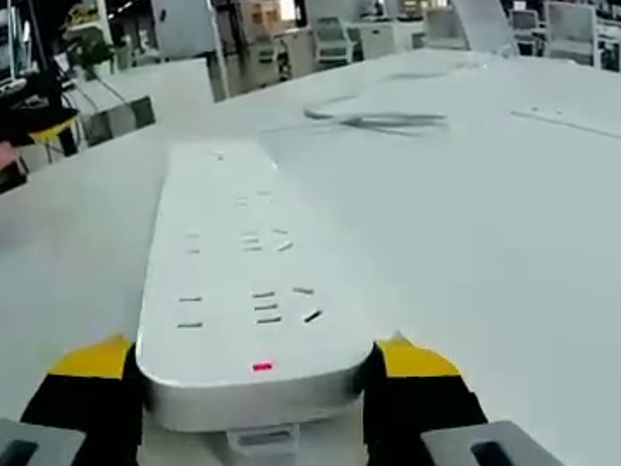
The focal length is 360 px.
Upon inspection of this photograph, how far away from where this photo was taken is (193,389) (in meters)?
0.083

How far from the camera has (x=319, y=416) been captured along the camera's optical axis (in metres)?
0.100

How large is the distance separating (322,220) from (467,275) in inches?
3.87

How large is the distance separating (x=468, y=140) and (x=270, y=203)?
9.64 inches

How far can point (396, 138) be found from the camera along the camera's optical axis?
13.95 inches

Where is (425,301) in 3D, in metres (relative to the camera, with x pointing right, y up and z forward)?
(0.053, -0.032, 0.160)

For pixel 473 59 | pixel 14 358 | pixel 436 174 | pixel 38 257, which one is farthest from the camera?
pixel 473 59

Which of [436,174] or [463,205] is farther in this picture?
[436,174]

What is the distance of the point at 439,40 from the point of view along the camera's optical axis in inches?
118.24

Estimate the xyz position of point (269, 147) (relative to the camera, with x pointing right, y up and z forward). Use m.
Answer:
(-0.042, 0.089, 0.369)

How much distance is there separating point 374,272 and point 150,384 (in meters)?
0.124

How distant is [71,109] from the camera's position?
230 mm

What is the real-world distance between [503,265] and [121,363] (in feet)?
0.573

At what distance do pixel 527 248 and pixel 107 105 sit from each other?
199.1 cm

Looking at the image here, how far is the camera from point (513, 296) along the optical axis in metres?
0.152

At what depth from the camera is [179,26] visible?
2.233 meters

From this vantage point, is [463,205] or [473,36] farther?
[473,36]

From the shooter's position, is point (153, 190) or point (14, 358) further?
point (153, 190)

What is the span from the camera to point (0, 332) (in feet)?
0.474

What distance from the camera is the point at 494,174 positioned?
10.22 inches

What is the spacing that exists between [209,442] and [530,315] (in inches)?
5.51

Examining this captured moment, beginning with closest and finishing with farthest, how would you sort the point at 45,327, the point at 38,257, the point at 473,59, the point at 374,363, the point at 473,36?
the point at 374,363 → the point at 45,327 → the point at 38,257 → the point at 473,59 → the point at 473,36

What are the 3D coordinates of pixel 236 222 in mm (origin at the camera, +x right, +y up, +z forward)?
(-33, 4, 159)
